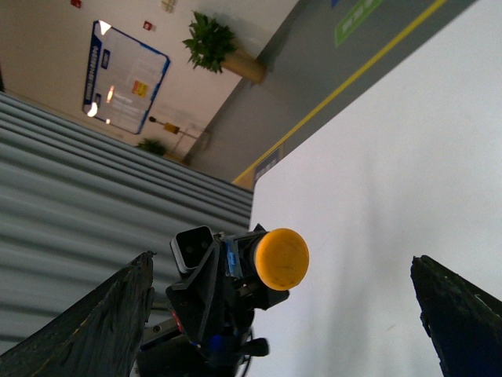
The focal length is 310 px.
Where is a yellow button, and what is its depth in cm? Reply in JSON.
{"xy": [282, 258], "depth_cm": 16.7}
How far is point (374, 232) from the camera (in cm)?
49.9
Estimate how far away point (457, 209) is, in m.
0.390
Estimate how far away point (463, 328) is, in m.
0.078
